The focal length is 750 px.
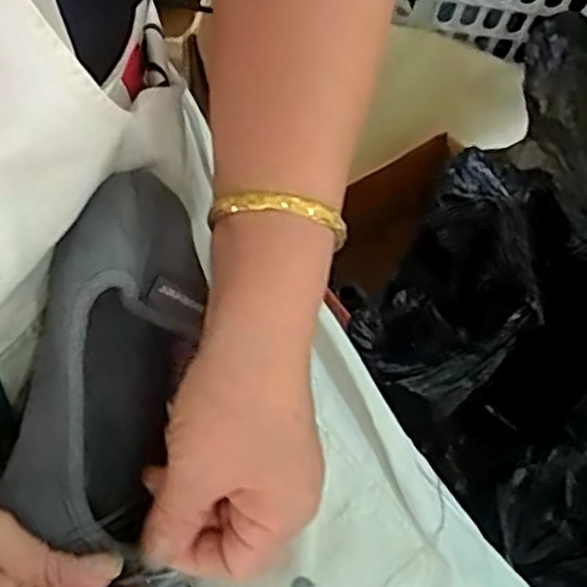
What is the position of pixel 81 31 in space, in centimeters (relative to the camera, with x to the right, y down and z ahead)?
(-6.5, -7.9, 22.4)

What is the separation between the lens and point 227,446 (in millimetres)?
291

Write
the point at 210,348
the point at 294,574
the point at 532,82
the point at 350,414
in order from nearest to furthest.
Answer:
the point at 210,348 → the point at 294,574 → the point at 350,414 → the point at 532,82

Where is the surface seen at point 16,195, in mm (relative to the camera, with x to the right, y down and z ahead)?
(-95, -34, 252)

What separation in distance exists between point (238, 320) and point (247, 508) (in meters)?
0.079

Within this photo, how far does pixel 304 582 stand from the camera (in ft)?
1.134

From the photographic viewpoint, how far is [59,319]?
31.1 cm

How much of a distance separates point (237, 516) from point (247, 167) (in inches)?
5.77

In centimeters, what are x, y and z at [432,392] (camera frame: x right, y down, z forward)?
(10.0, 7.2, 56.1)

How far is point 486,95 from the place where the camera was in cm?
82.2

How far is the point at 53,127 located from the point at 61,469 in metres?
0.154

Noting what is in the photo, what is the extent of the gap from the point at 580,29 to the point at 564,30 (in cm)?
1.5

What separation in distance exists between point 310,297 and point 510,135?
0.542 metres

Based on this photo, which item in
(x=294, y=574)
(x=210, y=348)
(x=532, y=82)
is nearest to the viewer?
(x=210, y=348)

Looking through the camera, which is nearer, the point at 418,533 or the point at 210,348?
the point at 210,348

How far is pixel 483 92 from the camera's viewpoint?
0.826 metres

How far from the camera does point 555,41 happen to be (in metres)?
0.786

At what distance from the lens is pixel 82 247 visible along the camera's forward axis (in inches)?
12.39

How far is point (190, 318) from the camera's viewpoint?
346 mm

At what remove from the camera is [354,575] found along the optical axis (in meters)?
0.347

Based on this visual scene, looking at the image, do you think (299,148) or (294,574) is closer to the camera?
(299,148)

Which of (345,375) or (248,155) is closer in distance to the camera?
(248,155)

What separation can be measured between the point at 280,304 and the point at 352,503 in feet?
0.407
